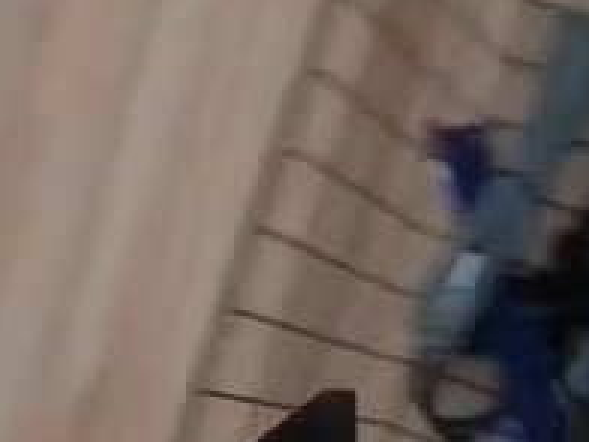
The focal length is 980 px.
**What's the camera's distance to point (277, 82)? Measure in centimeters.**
approximately 47.4 centimetres

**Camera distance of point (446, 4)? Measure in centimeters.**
approximately 45.2 centimetres

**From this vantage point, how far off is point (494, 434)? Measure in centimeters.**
approximately 37.3 centimetres

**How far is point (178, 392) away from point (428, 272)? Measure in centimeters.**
approximately 13.1 centimetres

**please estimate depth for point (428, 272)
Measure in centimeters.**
approximately 42.7 centimetres

